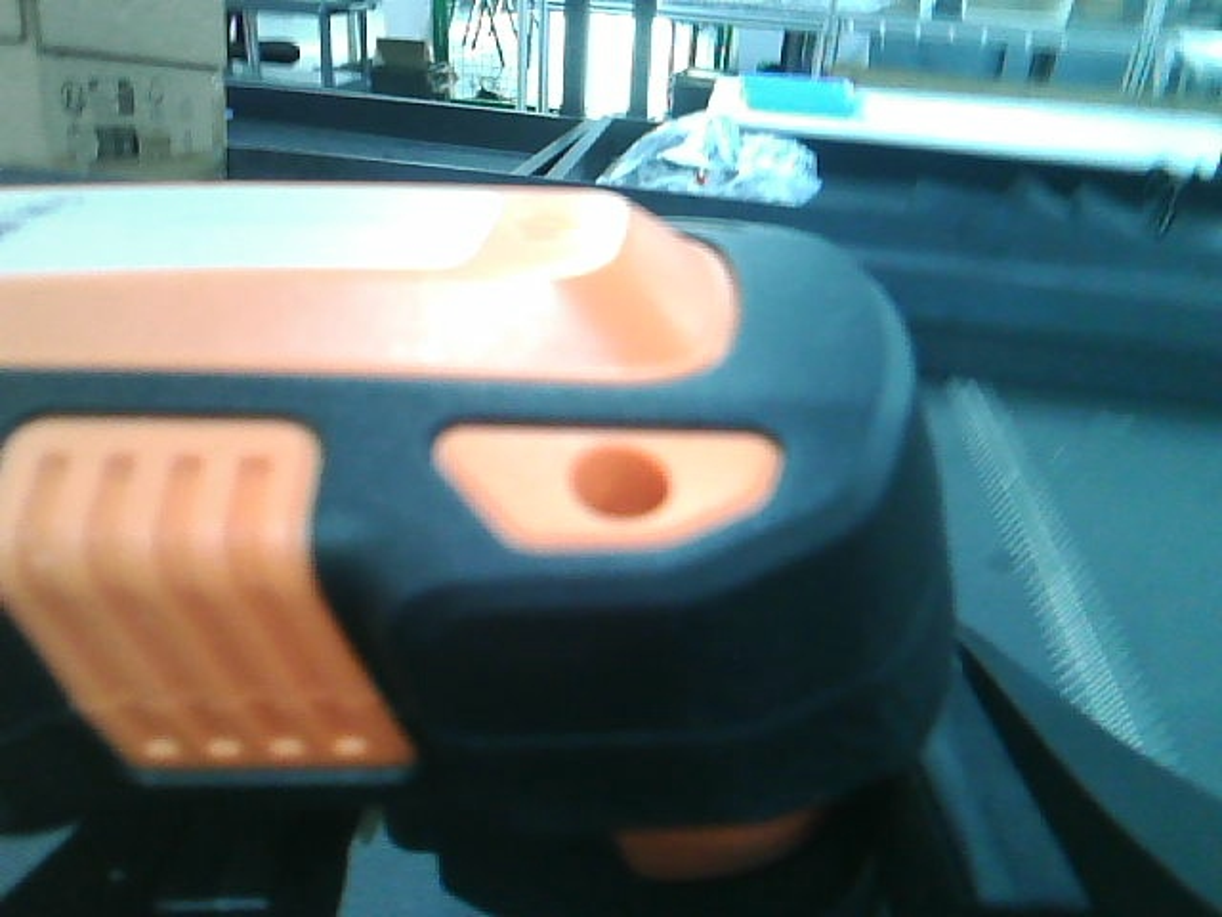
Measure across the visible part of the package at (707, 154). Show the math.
Physical span ≈ 28.4 cm
Endpoints: (633, 146), (817, 167)
Span in the image = √((817 − 633)² + (167 − 146)²) = 185 px
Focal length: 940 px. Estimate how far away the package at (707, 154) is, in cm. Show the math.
Distance from the camera = focal length × physical span ÷ span in the image = 940 × 28.4 ÷ 185 = 144.3 cm
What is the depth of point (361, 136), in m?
1.614
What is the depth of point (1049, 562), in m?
0.484
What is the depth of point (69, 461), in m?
0.061
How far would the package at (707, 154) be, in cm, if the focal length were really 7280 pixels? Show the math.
Distance from the camera = focal length × physical span ÷ span in the image = 7280 × 28.4 ÷ 185 = 1117.6 cm
